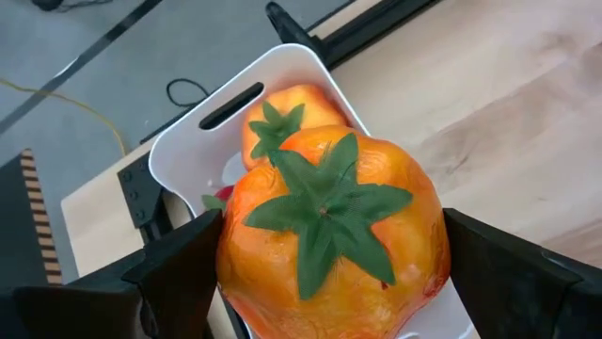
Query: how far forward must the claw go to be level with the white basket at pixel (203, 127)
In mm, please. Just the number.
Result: 125
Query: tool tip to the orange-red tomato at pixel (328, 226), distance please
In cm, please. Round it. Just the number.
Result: 3
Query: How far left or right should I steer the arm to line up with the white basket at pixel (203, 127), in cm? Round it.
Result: 8 to the left
